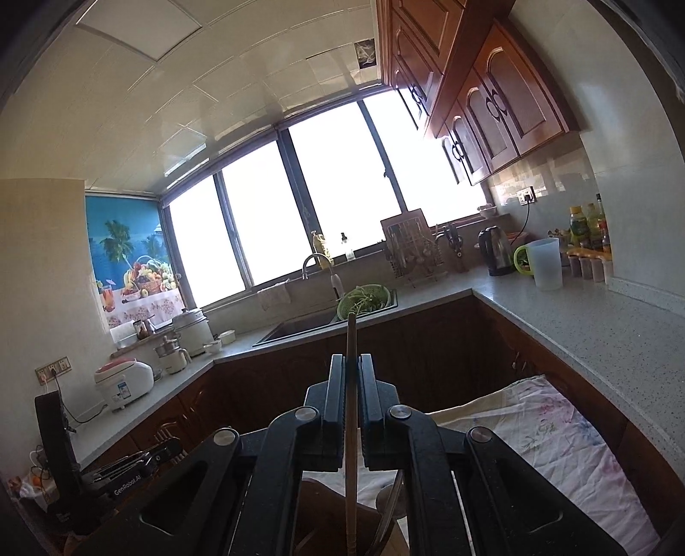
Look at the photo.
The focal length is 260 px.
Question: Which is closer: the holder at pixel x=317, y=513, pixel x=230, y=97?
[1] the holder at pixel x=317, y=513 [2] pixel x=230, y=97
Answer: [1] the holder at pixel x=317, y=513

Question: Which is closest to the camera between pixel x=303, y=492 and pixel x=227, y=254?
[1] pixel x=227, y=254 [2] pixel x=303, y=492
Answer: [2] pixel x=303, y=492

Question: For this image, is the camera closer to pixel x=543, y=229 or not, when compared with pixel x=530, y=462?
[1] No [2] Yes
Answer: [1] No

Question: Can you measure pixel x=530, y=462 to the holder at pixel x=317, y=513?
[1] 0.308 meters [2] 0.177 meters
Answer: [1] 0.308 meters

